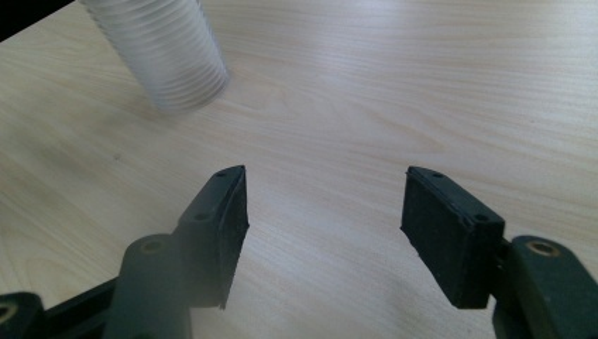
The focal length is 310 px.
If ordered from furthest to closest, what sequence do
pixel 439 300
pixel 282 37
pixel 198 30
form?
pixel 282 37 > pixel 198 30 > pixel 439 300

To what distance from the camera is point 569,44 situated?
0.20m

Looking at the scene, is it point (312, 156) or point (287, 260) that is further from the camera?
point (312, 156)

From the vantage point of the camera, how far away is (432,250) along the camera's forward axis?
85 millimetres

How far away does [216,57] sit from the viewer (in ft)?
0.79

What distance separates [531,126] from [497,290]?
0.458 ft

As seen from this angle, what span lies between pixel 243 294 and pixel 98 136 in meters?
0.19

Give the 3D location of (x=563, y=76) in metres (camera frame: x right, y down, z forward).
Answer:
(0.163, -0.057, 0.187)

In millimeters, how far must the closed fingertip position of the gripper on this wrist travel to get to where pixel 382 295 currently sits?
59

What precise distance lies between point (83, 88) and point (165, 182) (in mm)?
188

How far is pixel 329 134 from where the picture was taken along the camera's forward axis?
0.20 m

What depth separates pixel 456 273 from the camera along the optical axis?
7.4 centimetres

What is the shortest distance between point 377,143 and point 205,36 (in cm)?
14.8

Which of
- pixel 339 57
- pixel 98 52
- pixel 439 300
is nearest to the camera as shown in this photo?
pixel 439 300

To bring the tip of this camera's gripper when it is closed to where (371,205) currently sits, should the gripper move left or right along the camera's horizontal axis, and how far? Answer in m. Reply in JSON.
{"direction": "right", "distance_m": 0.029}

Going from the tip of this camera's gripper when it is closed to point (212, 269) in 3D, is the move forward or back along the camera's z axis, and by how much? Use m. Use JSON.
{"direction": "back", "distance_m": 0.039}

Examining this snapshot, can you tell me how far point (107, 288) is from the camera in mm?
64

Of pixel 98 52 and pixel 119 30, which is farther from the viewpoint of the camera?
pixel 98 52

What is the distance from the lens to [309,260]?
148 millimetres

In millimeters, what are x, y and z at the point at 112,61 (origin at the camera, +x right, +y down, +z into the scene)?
(-202, -117, 331)

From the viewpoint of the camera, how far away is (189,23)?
0.21 metres

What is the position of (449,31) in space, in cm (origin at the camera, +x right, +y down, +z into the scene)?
(11.8, -10.8, 23.9)

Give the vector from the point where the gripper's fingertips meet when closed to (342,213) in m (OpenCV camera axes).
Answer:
(0.014, 0.017, 0.048)

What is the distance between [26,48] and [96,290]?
0.51 meters

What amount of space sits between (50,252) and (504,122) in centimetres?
28.0

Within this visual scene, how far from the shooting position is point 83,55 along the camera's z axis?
356 millimetres

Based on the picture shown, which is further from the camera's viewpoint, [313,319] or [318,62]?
[318,62]
